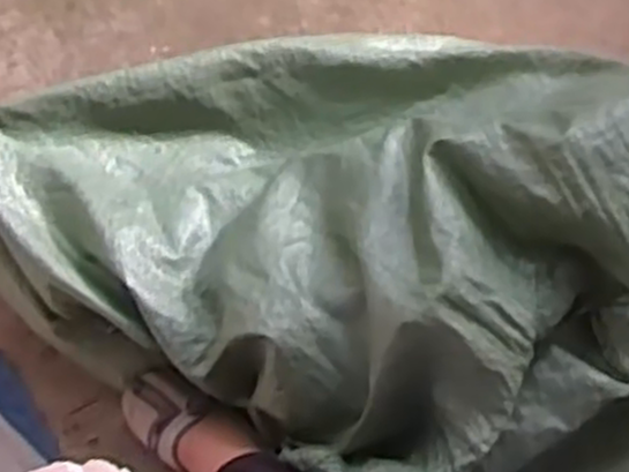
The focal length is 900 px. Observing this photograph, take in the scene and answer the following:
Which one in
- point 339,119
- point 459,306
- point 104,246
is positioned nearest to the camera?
point 459,306

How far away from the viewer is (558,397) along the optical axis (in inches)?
35.82

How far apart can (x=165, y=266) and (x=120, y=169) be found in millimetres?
136

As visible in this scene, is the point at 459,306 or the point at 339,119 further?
the point at 339,119

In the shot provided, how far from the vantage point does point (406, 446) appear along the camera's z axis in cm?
93.5

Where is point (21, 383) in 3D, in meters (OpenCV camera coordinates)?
(-0.319, 0.163, 1.045)

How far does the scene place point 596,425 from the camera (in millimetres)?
999

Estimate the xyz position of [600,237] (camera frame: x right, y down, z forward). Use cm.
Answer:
(28.4, 0.1, 86.5)

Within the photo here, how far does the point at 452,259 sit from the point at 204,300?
264 millimetres

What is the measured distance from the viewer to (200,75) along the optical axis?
3.436 ft

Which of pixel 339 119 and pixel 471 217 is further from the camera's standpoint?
pixel 339 119

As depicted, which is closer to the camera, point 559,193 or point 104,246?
point 559,193

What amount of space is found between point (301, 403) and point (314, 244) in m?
0.164

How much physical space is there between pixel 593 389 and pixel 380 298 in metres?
0.248

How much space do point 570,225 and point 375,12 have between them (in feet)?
2.233

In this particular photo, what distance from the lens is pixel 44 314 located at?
0.975 m

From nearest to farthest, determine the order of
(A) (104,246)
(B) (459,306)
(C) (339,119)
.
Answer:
1. (B) (459,306)
2. (A) (104,246)
3. (C) (339,119)

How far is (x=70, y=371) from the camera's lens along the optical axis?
106.7 centimetres

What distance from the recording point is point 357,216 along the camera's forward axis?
92.7 cm

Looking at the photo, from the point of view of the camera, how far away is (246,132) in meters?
1.091

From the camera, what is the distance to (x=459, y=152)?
0.899 metres

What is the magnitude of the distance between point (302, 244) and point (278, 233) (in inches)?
1.09

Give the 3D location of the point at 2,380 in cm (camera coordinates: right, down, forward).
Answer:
(-34.1, 16.0, 105.4)
